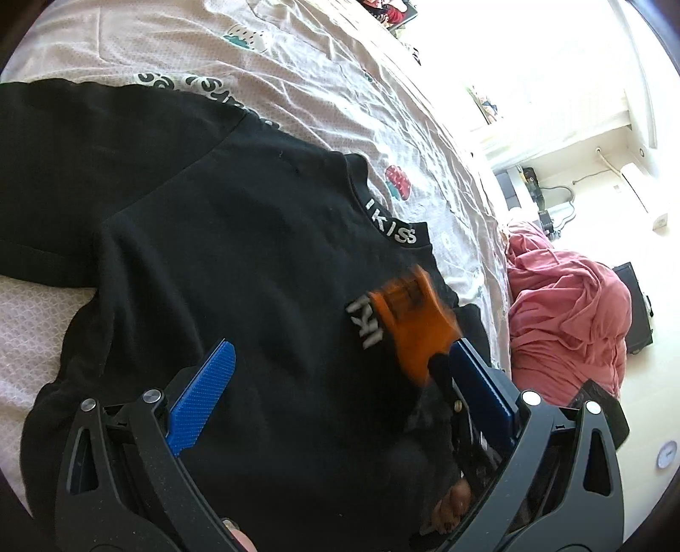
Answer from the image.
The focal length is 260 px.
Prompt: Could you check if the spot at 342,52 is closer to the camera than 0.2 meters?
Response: no

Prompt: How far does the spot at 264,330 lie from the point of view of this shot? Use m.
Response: ~0.148 meters

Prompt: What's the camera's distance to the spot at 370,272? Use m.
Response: ~0.243 meters

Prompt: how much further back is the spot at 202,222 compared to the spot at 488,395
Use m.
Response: ~0.061 meters

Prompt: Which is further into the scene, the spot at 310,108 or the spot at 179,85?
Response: the spot at 310,108

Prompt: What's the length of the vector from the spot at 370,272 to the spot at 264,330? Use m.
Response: ~0.124 meters

